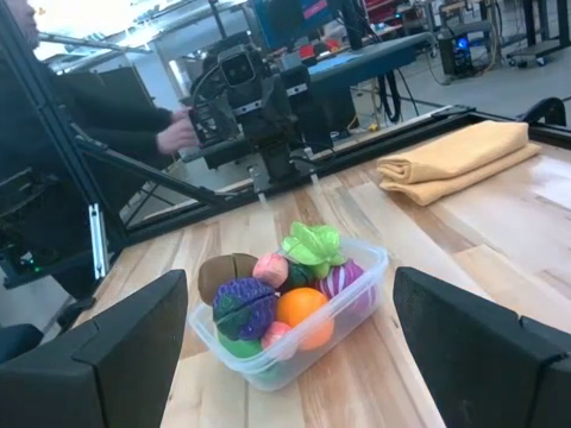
Of pixel (559, 222) and pixel (337, 87), the lower depth value goes to pixel (559, 222).
For pixel (527, 287) versus pixel (539, 199), the deeper object is pixel (539, 199).
Relative to the camera, pixel (250, 402) sits at a depth of 32cm.
